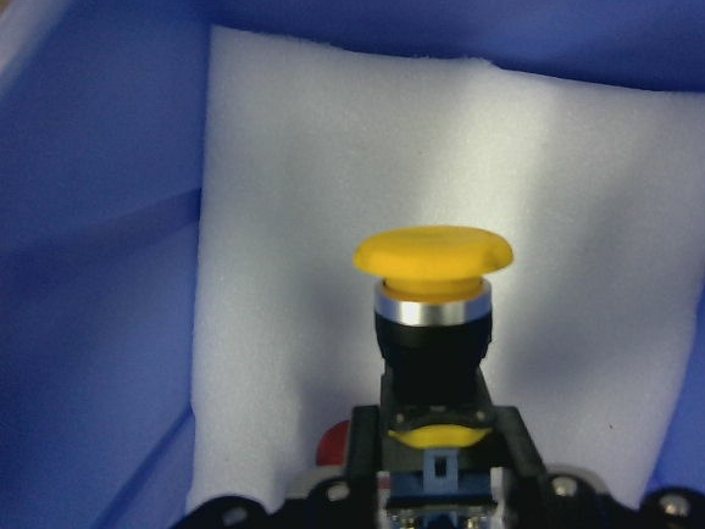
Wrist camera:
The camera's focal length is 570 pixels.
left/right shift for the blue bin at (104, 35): left by 8 centimeters
